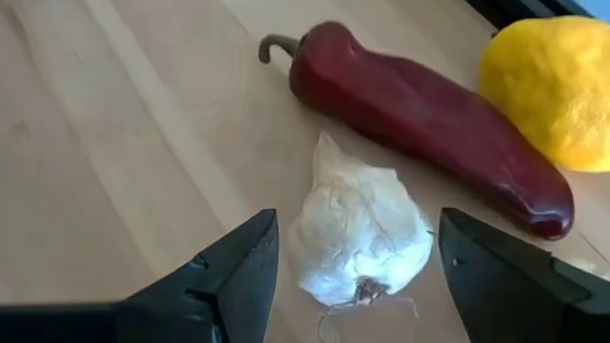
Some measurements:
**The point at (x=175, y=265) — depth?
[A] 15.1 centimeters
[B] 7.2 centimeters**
[A]

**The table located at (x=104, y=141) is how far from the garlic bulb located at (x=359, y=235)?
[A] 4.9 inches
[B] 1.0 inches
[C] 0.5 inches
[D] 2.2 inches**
[A]

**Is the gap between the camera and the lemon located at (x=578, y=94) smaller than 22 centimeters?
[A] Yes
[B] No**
[A]

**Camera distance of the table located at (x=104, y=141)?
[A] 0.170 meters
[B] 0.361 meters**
[A]

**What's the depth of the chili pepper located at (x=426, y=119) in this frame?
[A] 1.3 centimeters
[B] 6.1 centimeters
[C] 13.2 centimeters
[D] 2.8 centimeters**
[C]

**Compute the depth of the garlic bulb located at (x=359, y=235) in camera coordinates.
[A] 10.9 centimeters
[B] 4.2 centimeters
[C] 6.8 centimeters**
[A]

